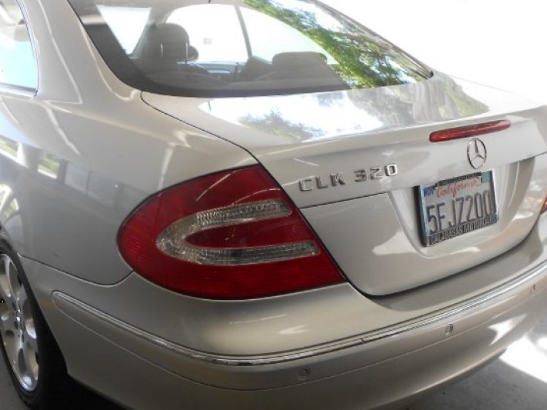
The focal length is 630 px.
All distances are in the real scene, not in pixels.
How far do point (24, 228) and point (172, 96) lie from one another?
65 cm

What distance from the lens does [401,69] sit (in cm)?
241

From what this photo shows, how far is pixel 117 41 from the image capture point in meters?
2.02

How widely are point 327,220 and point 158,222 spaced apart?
403mm

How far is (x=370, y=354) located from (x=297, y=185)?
0.44m

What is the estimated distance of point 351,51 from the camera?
2.43 metres

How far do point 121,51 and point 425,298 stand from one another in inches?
46.4

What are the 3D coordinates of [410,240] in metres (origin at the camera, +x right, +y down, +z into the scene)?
(0.35, 0.09, 1.67)

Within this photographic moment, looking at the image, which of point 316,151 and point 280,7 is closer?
point 316,151

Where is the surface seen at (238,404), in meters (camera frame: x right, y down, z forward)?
(-0.08, 0.46, 1.46)

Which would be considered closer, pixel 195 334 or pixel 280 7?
pixel 195 334

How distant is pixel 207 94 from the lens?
72.2 inches

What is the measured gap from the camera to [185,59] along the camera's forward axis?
2.14 m

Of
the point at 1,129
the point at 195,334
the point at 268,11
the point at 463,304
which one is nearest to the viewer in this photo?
the point at 195,334

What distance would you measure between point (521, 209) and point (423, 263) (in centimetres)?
51

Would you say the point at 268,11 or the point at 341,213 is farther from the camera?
the point at 268,11

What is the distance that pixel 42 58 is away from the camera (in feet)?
6.80

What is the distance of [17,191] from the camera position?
2.00 metres

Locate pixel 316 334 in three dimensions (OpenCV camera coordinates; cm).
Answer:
(10, 30, 147)

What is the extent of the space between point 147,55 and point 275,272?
0.95m

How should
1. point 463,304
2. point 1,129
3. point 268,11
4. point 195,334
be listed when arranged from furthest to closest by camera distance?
point 268,11 → point 1,129 → point 463,304 → point 195,334

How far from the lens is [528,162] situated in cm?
202

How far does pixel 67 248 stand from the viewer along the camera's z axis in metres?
1.75
